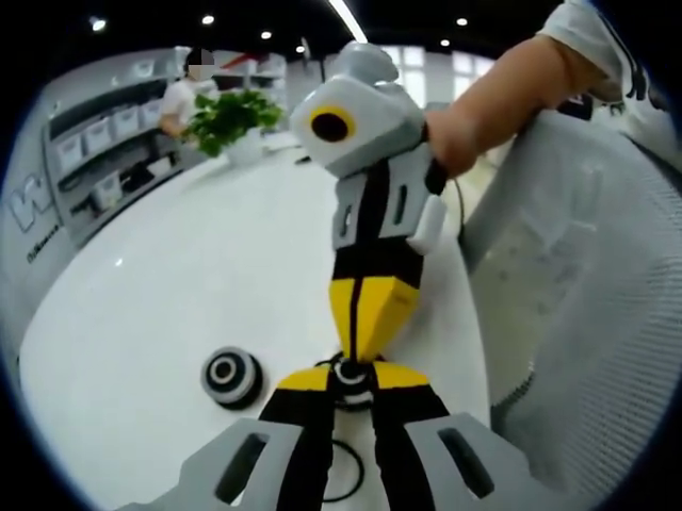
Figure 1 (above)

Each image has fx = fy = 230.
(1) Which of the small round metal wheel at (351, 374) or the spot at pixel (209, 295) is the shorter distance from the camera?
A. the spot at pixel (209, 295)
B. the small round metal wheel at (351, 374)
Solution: B
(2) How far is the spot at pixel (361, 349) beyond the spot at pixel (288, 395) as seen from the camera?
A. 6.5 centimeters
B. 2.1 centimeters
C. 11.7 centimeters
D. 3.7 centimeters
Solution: D
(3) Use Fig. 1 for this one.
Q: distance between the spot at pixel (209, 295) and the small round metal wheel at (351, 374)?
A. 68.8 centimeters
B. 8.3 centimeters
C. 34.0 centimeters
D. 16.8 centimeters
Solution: D
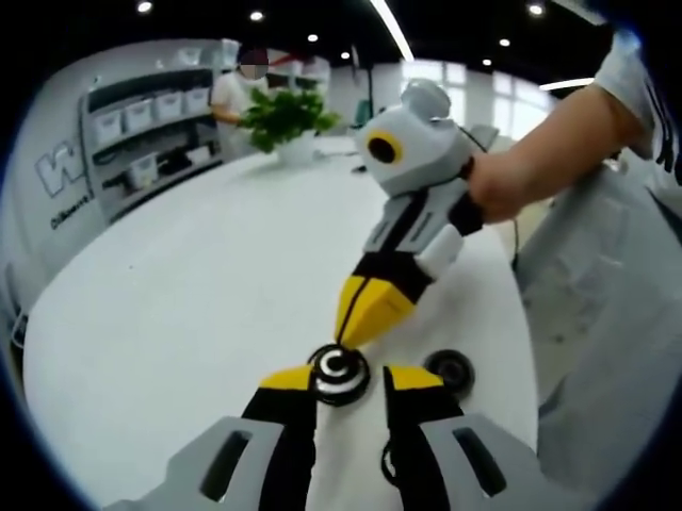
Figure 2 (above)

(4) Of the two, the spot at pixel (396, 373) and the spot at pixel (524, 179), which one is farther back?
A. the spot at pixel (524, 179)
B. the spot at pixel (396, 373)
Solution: A
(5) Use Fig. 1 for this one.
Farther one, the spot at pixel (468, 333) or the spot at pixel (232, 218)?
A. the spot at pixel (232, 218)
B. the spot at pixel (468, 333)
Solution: A
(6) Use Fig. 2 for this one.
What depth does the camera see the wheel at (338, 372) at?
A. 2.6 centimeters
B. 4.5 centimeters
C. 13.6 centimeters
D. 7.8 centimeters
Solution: C
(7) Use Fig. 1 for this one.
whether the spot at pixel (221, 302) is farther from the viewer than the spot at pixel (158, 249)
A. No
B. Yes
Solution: A
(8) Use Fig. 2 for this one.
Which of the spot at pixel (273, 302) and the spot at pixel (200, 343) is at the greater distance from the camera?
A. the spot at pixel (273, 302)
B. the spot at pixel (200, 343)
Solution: A
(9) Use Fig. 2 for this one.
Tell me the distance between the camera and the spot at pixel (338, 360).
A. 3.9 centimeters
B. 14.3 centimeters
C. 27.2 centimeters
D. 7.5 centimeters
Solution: B
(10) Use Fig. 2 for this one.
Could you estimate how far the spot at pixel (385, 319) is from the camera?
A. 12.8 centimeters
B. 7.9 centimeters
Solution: A
